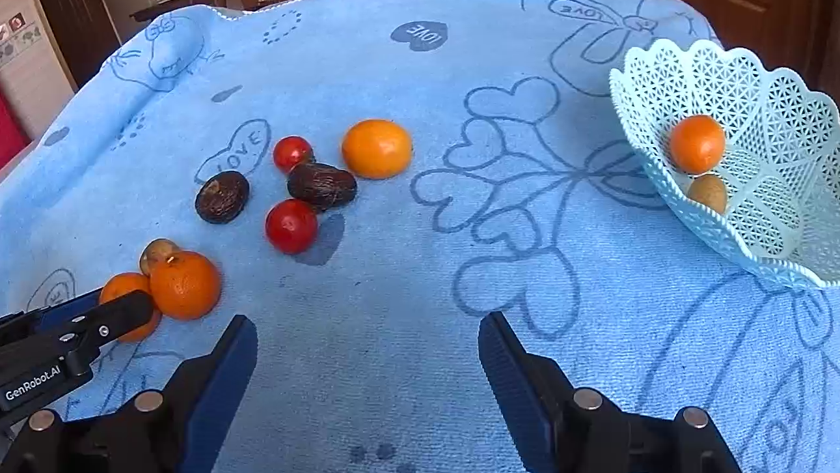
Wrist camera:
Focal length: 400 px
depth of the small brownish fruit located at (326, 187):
22 cm
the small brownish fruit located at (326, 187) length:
4 cm
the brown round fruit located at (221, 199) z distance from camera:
24 cm
